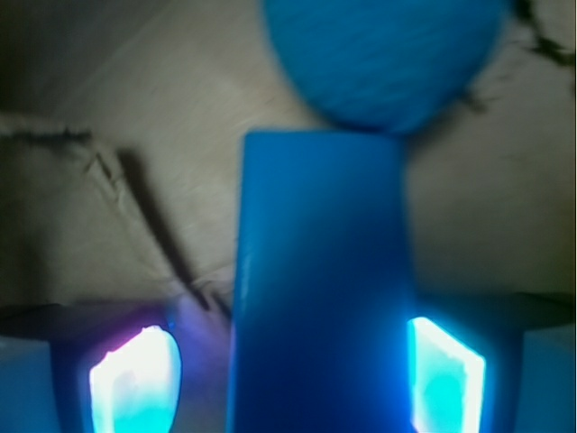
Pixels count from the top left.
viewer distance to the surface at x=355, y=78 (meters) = 0.045
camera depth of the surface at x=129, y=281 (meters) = 0.065
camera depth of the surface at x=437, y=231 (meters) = 0.067
